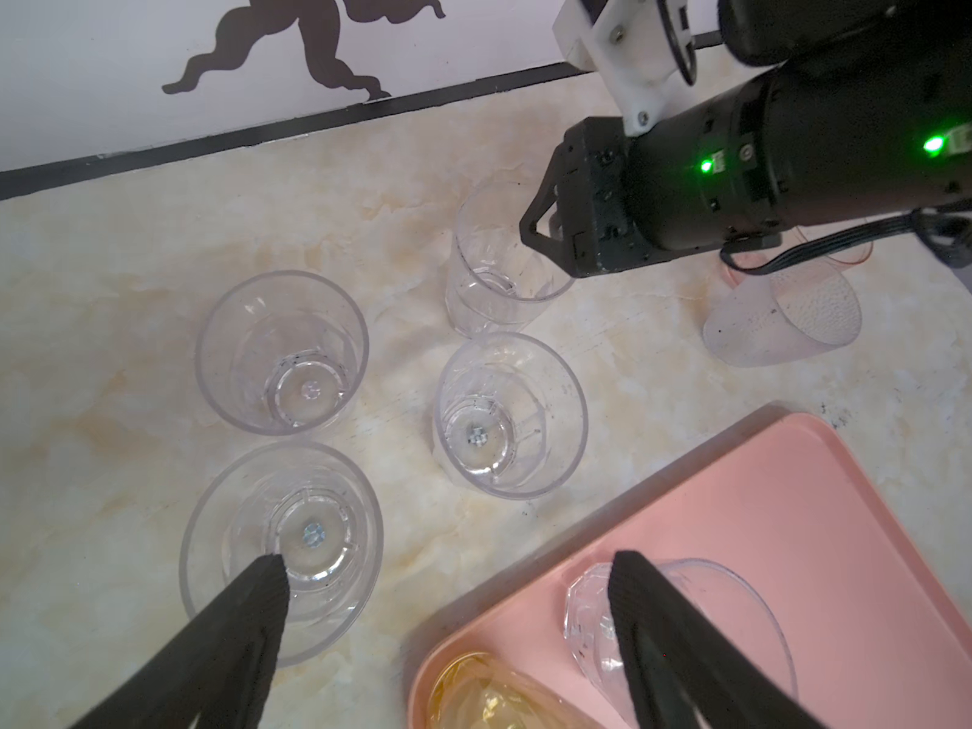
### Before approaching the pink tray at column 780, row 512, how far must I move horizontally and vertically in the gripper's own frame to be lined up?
10.2 in right, then 6.2 in down.

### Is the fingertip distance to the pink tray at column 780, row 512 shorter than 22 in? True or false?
True.

